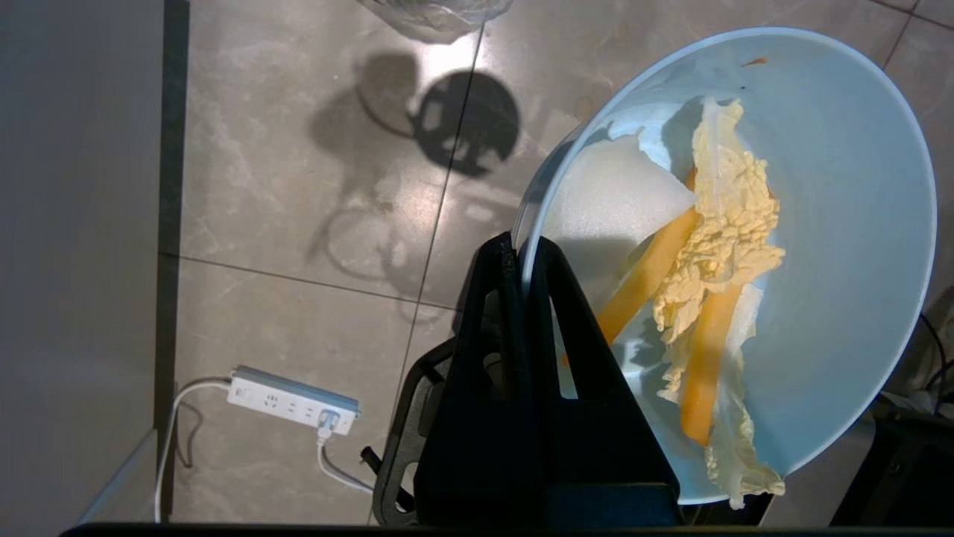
### Determine the physical width of the power strip near (263, 392).
6.5 centimeters.

### Estimate the actual length of the power strip near (263, 392).
21.8 centimeters.

